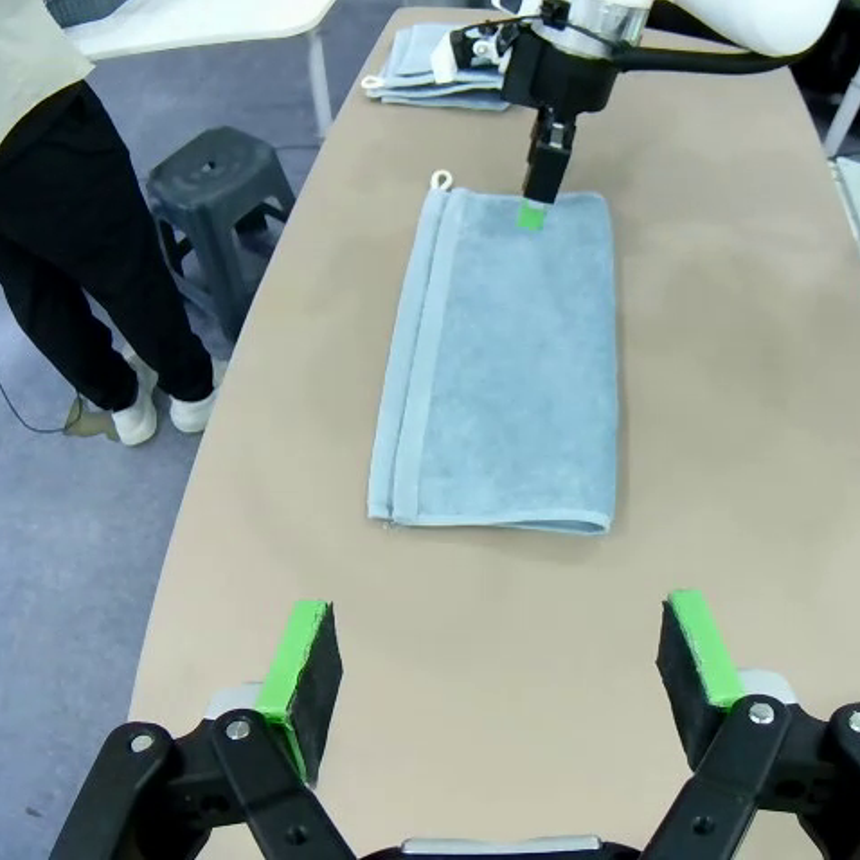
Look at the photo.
Width across the towel at 497,402, please. 18.1 centimeters.
So how far is the dark stool at 215,189 from the towel at 497,402? 108.7 centimeters.
